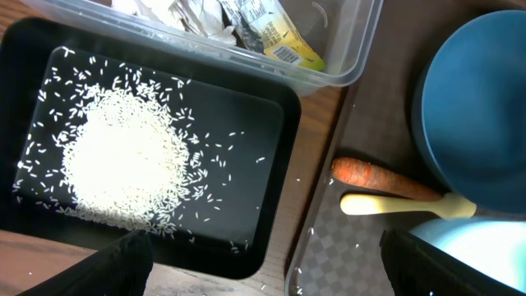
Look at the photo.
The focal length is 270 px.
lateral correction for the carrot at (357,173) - right
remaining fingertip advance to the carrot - 16.0cm
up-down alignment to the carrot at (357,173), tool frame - down by 6.9cm
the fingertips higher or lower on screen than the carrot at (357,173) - lower
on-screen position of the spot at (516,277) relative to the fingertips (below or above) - below
